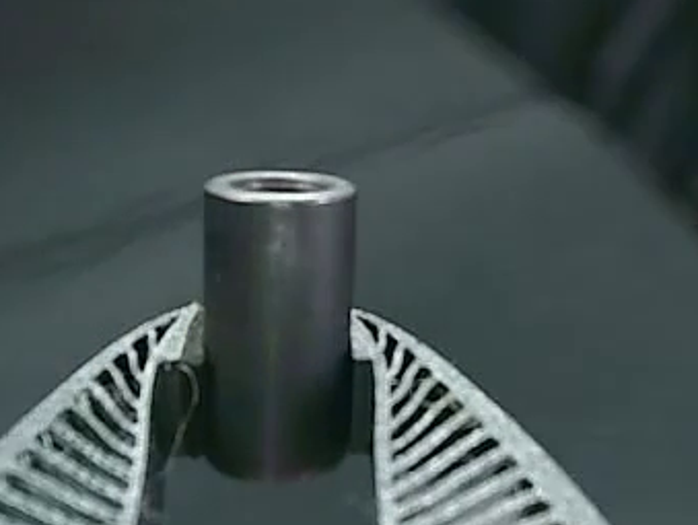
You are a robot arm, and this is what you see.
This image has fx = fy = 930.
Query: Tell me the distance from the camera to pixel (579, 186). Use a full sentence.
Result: The photo places pixel (579, 186) at a depth of 43.6 cm.
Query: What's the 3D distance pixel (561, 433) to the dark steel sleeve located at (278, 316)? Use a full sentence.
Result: The real-world distance between pixel (561, 433) and the dark steel sleeve located at (278, 316) is approximately 21.7 cm.
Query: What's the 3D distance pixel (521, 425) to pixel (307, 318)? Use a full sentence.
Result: From pixel (521, 425) to pixel (307, 318) it is 20.5 cm.
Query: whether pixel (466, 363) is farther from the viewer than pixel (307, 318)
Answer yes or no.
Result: Yes
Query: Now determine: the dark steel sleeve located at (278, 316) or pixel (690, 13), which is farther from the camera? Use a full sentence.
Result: When the dark steel sleeve located at (278, 316) and pixel (690, 13) are compared by camera distance, the farther is pixel (690, 13).
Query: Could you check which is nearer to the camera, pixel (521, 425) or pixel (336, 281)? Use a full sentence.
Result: From the camera's viewpoint, the closer of pixel (521, 425) and pixel (336, 281) is pixel (336, 281).
